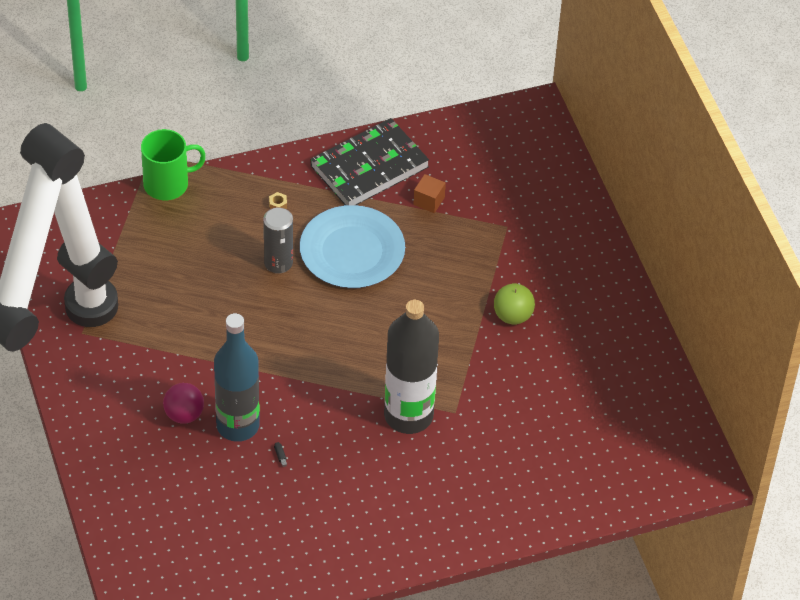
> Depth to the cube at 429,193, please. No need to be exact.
around 512 cm
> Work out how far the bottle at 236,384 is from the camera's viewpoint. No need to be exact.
around 468 cm
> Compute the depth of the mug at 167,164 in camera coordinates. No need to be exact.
around 506 cm
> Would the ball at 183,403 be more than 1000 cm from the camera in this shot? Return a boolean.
false
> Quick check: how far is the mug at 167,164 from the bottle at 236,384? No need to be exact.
around 57 cm
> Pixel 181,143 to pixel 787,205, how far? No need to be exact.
around 162 cm
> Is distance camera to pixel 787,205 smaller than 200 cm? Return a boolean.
false
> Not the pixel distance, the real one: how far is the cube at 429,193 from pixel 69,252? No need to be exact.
around 71 cm
